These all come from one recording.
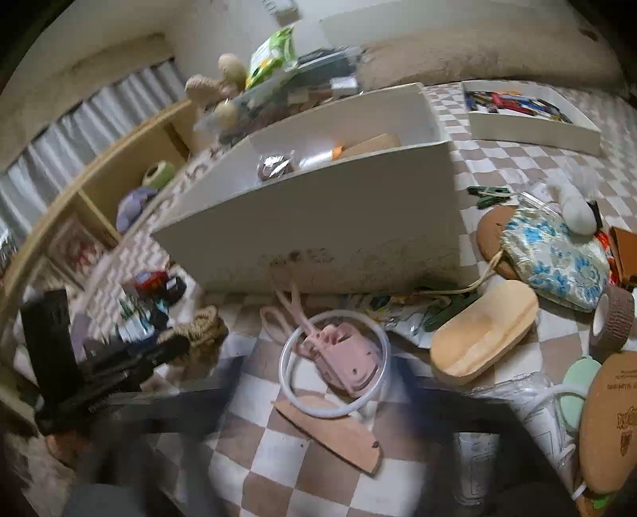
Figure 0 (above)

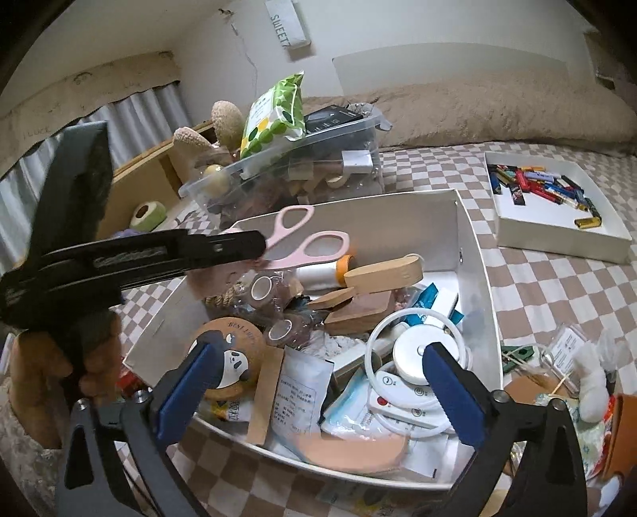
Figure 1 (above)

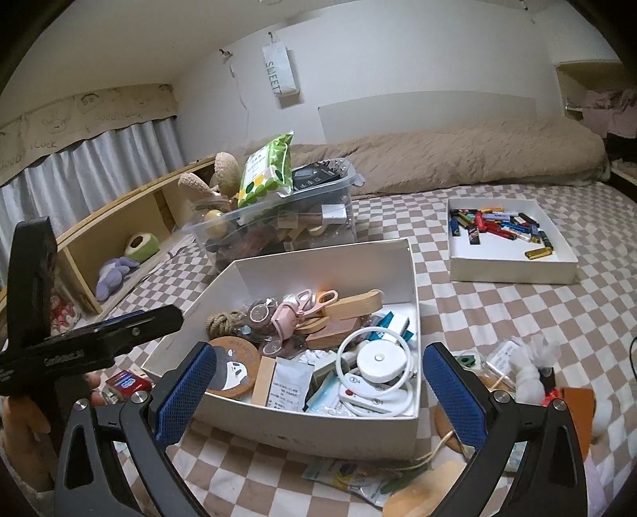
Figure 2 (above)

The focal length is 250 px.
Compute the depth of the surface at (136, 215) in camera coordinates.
0.902 m
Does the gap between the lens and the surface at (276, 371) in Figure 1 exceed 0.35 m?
nope
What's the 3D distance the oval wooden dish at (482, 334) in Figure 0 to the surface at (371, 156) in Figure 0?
0.121 m
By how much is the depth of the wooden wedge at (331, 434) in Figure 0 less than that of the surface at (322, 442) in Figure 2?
0.045 m
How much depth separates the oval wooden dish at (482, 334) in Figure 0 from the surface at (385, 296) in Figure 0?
0.061 m
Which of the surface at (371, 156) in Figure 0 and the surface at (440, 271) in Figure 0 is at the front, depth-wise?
the surface at (371, 156) in Figure 0
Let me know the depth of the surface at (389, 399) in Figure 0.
0.144 m
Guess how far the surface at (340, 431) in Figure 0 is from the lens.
0.129 m
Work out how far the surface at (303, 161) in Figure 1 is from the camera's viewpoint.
0.357 m
